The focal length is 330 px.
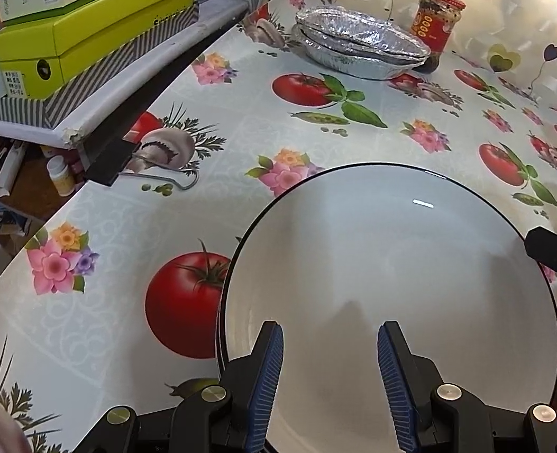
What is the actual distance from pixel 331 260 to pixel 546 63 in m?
0.68

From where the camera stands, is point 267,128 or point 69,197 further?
point 69,197

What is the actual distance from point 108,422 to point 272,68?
1.236 feet

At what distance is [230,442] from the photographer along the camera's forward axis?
6.3 cm

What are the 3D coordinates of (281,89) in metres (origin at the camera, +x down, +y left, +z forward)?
(-0.146, 0.001, 0.328)

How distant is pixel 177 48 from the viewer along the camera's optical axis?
1.299 feet

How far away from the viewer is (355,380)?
0.14 m

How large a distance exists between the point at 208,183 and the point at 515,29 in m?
0.63

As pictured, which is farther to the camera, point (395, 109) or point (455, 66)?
point (455, 66)

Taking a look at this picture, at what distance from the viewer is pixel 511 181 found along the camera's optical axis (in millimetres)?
297

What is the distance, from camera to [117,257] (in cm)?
19.6

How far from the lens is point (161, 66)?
37.6cm

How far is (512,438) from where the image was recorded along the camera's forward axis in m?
0.05

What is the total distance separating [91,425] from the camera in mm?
130

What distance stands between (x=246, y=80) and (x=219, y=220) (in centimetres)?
19.2

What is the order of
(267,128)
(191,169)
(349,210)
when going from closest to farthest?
(349,210) → (191,169) → (267,128)

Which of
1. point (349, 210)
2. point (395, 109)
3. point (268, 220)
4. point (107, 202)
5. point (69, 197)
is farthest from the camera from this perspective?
point (69, 197)

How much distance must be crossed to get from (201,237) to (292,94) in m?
0.20

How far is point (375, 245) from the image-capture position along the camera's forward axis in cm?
17.7

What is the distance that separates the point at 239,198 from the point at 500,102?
49.3 cm

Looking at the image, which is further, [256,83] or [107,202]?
[256,83]

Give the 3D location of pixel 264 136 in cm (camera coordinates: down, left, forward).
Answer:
(-7.8, 1.4, 27.7)

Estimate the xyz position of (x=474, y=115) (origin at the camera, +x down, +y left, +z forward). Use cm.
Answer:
(-16.0, -26.3, 37.3)
